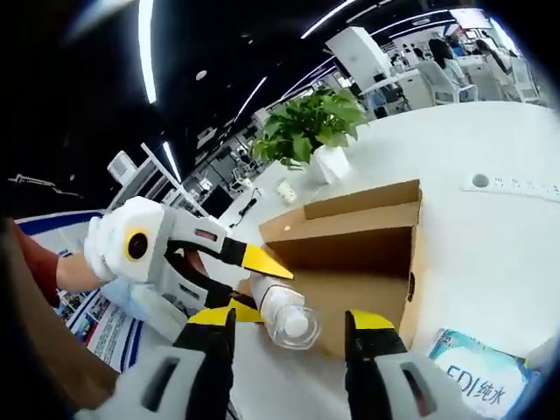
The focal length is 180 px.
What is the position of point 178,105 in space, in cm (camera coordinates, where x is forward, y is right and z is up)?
(247.2, -209.9, 226.7)

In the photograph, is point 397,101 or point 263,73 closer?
point 397,101

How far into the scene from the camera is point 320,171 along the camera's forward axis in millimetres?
572

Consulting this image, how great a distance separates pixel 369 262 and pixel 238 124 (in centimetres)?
655.0

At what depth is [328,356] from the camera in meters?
0.21

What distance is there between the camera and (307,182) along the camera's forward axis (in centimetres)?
74.3

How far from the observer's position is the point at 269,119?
0.46 m

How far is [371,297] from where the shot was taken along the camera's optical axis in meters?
0.23

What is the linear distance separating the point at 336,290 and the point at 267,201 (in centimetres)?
68.8

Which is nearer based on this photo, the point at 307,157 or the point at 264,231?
the point at 264,231

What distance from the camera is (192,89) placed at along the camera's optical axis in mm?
2354

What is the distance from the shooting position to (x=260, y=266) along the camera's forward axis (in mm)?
150

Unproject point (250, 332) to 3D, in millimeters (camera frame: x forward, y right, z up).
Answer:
(336, -82, -226)

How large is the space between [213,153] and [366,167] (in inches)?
237.85

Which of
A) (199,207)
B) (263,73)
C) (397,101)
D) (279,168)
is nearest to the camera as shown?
(279,168)

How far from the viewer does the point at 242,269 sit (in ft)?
1.86

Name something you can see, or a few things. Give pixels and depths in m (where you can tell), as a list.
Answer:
- potted plant (316, 127): 0.471 m
- blue-and-white pack (477, 376)
- white round table (490, 227)
- box (359, 249): 0.249 m

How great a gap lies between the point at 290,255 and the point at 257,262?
21.5 centimetres
